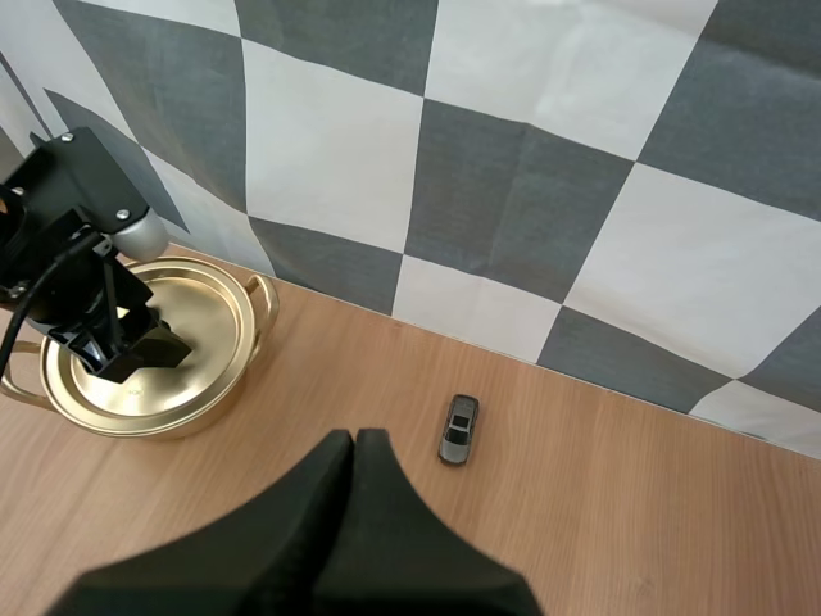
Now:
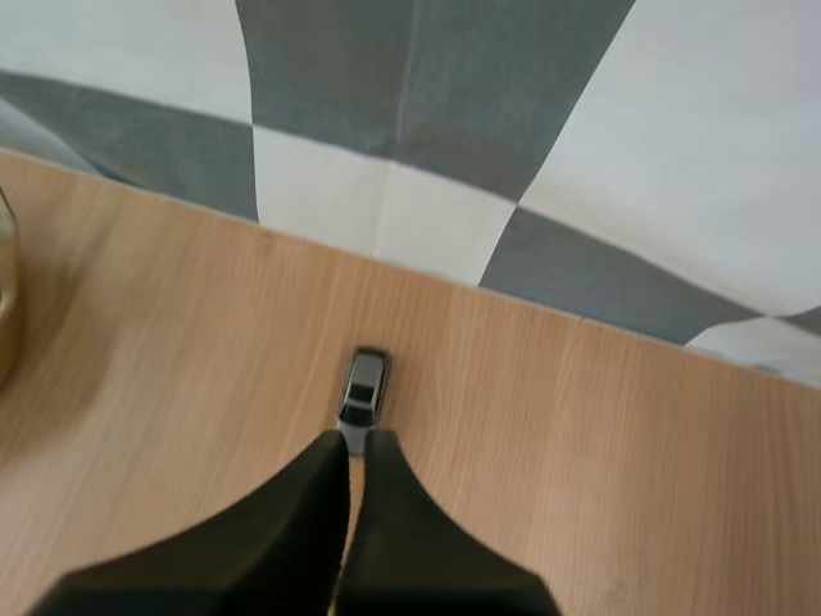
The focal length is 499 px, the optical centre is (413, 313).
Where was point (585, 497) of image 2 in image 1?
[618, 514]
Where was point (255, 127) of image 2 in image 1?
[405, 256]
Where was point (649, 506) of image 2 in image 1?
[668, 526]
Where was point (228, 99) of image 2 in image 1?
[391, 238]
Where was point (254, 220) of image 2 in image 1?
[388, 314]
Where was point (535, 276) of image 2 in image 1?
[575, 357]
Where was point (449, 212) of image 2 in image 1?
[518, 310]
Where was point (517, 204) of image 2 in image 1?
[562, 305]
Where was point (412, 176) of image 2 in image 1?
[497, 286]
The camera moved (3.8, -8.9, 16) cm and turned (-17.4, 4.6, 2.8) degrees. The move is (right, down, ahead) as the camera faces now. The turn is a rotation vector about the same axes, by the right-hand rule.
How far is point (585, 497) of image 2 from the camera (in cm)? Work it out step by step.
Match in image 1: (618, 514)
Lens distortion: small
Without the rotation = (618, 514) rotated by (17.4, -4.6, -2.8) degrees = (566, 341)
Disparity in y = 341 − 497 = -156 px
Pixels from centre = 341 − 313 = 28 px
Depth = (focal length × move down − pixels from centre × move ahead) ÷ disparity = (499 × (-8.9) − 28 × 16) ÷ (-156) = (-4441.1 − 448) ÷ (-156) = -4889.1 ÷ (-156) = 31.3 cm
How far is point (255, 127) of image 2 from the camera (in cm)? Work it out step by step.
Match in image 1: (405, 256)
Lens distortion: small
Without the rotation = (405, 256) rotated by (17.4, -4.6, -2.8) degrees = (355, 93)
Disparity in x = 355 − 255 = 100 px
Pixels from centre = 355 − 413 = -58 px
Depth = (focal length × move right − pixels from centre × move ahead) ÷ disparity = (499 × 3.8 − (-58) × 16) ÷ 100 = (1896.2 − (-928)) ÷ 100 = 2824.2 ÷ 100 = 28.2 cm
